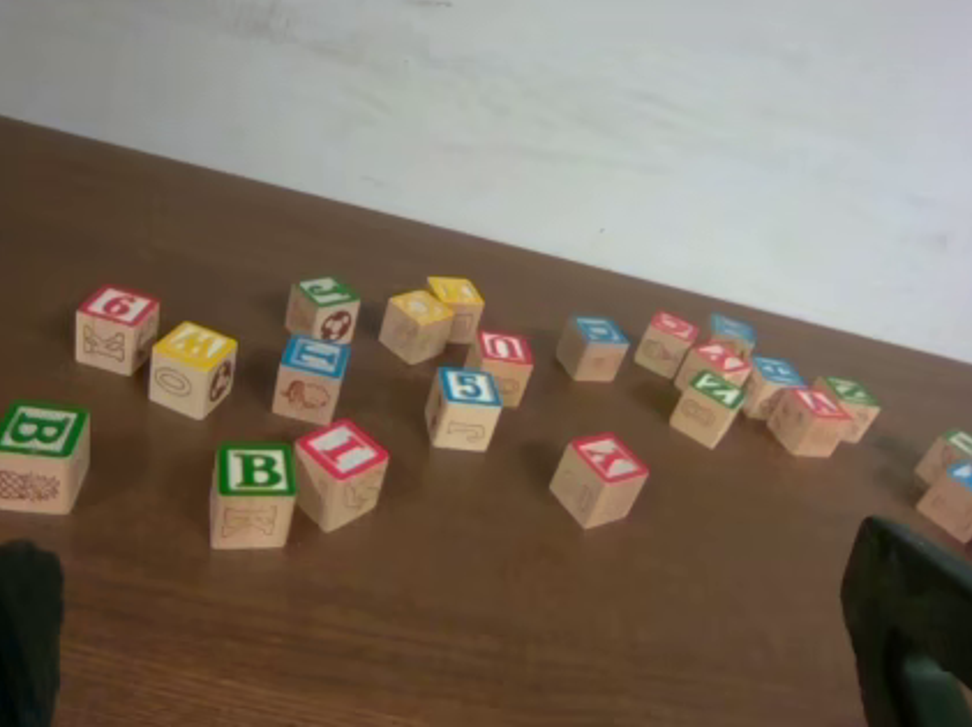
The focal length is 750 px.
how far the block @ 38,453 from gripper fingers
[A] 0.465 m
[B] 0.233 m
[B] 0.233 m
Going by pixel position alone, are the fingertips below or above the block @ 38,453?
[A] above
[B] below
[B] below
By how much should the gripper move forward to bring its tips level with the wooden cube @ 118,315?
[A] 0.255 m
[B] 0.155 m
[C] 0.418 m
[A] 0.255 m
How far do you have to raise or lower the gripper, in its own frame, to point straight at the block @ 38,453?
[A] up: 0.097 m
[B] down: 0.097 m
[B] down: 0.097 m
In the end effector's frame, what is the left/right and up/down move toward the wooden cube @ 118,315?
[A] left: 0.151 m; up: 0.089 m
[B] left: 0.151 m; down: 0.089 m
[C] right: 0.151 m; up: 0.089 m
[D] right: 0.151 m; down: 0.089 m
[B] left: 0.151 m; down: 0.089 m
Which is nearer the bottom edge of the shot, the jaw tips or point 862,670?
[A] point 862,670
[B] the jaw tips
[A] point 862,670
